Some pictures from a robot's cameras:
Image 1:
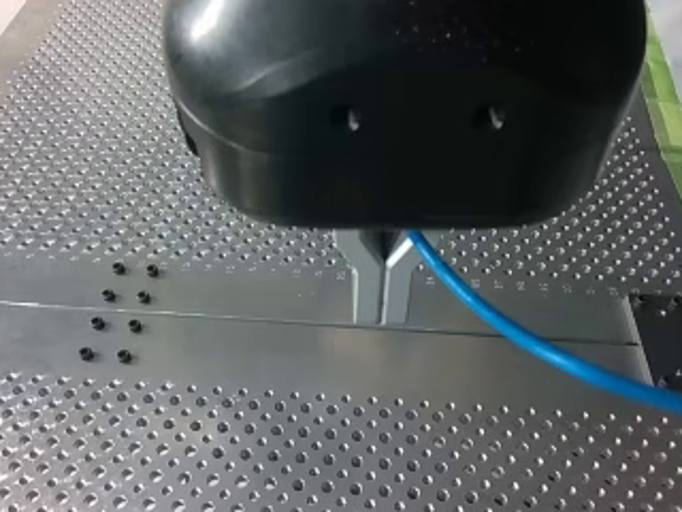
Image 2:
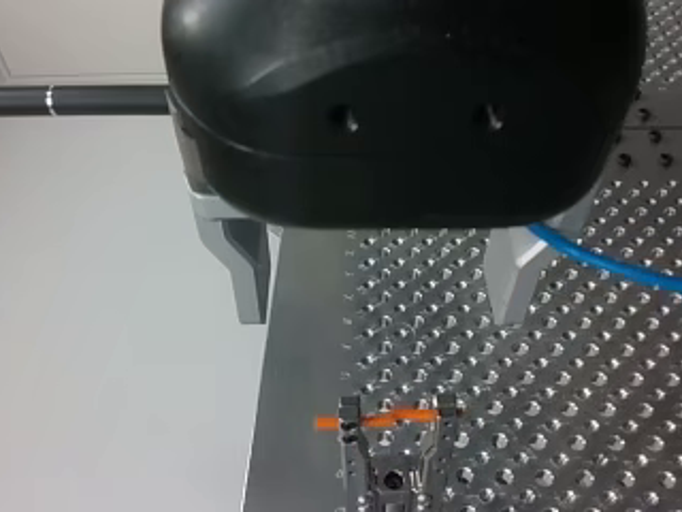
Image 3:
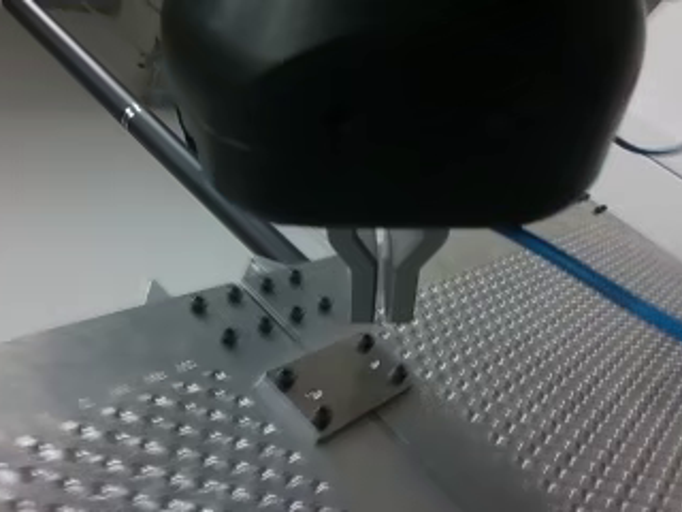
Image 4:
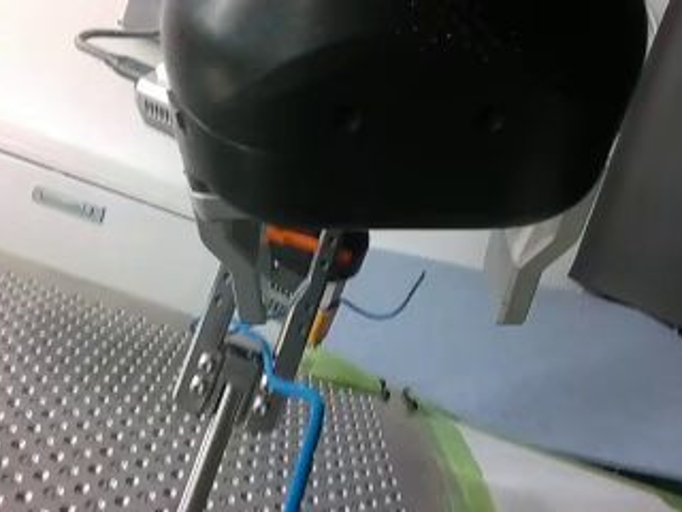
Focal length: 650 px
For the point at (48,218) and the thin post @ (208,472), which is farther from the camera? The point at (48,218).
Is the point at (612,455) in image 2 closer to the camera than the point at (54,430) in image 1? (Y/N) Y.
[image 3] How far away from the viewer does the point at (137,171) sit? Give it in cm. About 179.5 cm.
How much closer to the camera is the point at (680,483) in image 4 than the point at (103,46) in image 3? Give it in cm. 161.2 cm.
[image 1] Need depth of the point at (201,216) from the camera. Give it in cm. About 62.3 cm.
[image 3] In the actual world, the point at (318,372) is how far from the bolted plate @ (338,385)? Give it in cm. About 1.4 cm.
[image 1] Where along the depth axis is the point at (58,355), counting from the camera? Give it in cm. About 51.2 cm.
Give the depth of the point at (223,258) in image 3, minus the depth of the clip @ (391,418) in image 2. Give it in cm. 147.7 cm.
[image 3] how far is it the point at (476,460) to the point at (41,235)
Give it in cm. About 127.1 cm.
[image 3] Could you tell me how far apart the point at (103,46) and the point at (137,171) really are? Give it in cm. About 78.8 cm.
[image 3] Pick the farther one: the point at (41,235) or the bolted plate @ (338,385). The point at (41,235).
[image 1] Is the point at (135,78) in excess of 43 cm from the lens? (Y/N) Y.
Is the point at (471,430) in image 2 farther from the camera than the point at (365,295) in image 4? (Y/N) N.
